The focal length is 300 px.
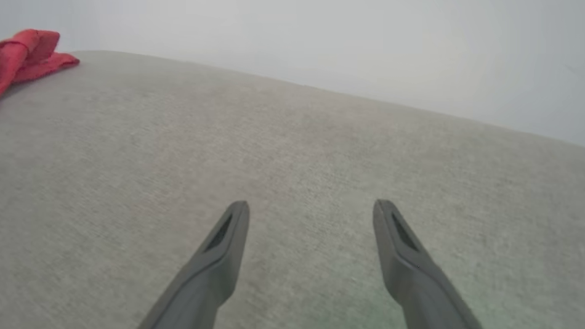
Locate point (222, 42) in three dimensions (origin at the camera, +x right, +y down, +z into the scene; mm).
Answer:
(-124, -215, 535)

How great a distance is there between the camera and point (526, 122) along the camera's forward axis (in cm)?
37.3

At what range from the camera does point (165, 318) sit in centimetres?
6.5

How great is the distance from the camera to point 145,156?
0.22 meters

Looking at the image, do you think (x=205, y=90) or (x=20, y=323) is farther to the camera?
(x=205, y=90)

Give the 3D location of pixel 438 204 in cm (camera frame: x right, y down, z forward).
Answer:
(8.7, 2.4, 17.9)

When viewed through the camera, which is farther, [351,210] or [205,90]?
[205,90]

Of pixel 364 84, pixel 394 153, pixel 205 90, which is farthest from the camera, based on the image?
pixel 364 84

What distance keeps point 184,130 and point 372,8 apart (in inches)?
11.65

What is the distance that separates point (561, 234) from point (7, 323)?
280 mm

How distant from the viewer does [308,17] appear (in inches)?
17.09

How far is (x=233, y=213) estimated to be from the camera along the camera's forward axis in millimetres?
97

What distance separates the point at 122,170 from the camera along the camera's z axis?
0.688ft

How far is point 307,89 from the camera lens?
306 mm

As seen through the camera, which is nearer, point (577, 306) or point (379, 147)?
point (577, 306)

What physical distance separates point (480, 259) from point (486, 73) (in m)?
0.31

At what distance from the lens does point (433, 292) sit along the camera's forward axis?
0.07m

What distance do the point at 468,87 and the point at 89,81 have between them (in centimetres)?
45.4

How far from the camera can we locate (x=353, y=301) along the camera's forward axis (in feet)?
0.45

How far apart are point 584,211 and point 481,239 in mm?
78

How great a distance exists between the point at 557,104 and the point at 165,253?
17.51 inches

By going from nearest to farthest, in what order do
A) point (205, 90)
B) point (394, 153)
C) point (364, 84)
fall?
point (394, 153)
point (205, 90)
point (364, 84)

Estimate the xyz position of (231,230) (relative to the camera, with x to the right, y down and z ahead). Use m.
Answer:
(-0.018, 0.019, 0.091)
